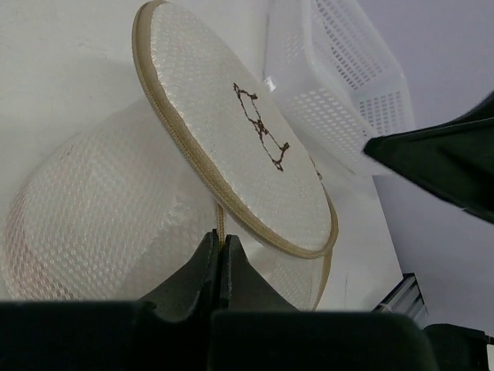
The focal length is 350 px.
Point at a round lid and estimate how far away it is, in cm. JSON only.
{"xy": [224, 122], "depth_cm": 16.5}
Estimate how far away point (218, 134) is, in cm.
15.3
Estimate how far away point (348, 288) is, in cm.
53.3
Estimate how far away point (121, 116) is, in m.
0.311
